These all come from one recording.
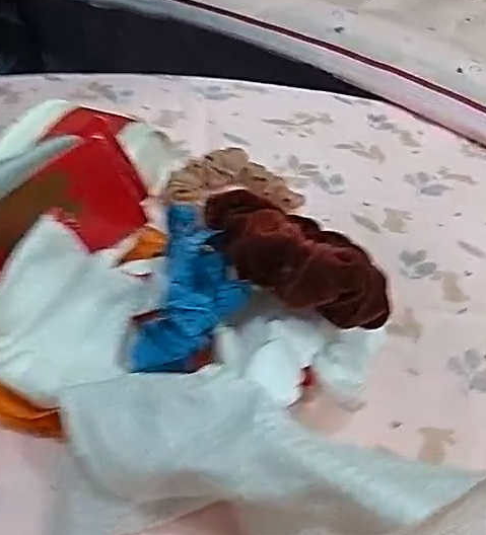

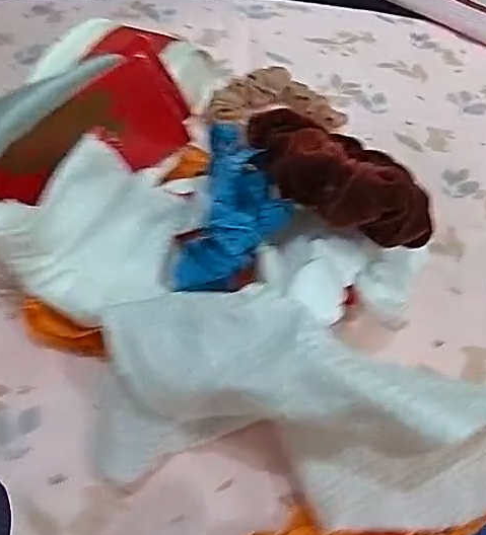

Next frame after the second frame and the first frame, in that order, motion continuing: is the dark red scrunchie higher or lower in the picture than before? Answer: lower
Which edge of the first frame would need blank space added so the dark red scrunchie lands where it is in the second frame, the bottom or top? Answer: bottom
